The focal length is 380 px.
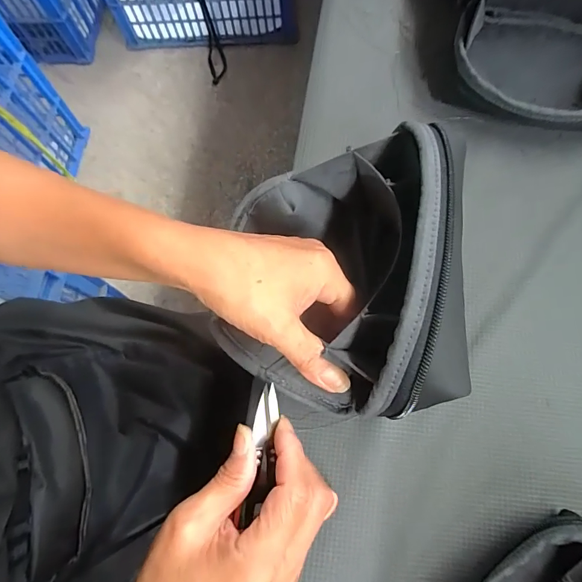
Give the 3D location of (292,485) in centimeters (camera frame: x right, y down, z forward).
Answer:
(0.1, 9.2, 17.8)

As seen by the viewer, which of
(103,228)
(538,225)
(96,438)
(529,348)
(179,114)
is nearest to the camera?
(103,228)

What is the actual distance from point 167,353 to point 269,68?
4.495 feet

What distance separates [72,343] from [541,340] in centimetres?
42.2

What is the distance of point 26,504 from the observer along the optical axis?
296 millimetres

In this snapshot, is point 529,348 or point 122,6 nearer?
point 529,348

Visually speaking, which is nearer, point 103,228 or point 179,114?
point 103,228

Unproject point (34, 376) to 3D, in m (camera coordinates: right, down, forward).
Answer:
(-0.219, 0.074, 0.341)

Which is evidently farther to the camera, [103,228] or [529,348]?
[529,348]

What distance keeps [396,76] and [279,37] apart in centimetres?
143.4

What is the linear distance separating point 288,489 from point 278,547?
2.4cm

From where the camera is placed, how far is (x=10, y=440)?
0.710ft

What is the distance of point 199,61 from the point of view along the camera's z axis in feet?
4.99

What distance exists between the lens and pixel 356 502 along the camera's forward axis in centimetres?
25.6

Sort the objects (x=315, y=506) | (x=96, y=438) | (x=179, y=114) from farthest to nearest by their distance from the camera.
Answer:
(x=179, y=114) → (x=96, y=438) → (x=315, y=506)

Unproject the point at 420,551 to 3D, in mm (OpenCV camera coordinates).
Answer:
(87, 174, 244)

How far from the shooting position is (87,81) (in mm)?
1585

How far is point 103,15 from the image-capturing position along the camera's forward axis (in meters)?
1.65

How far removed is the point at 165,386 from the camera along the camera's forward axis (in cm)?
40.1

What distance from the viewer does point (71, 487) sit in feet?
1.04

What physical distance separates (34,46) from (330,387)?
1.95 meters

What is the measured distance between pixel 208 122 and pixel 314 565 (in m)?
1.43

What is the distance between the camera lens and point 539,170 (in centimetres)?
33.2
